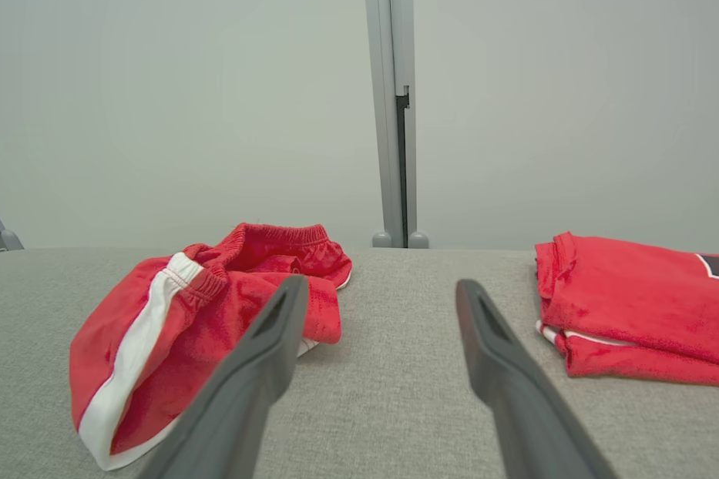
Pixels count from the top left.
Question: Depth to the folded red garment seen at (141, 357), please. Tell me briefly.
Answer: Its depth is about 195 millimetres.

